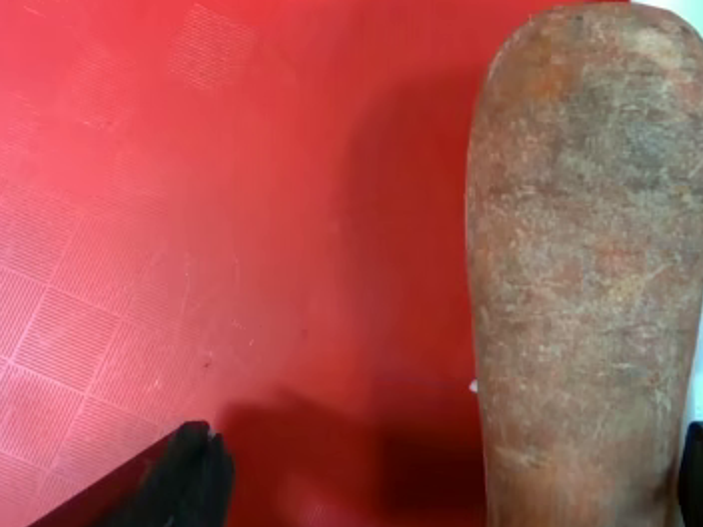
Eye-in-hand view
Q: Give the depth of the spot at pixel [432, 358] relative to the camera. (Unit: inches) Just the number.
A: 4.1
Q: Which sits further from the lens, the spot at pixel [510, 298] or the spot at pixel [52, 278]?
A: spot at pixel [52, 278]
Q: Estimate depth: the spot at pixel [574, 32]. (Unit: inches) Just the number.
A: 2.8
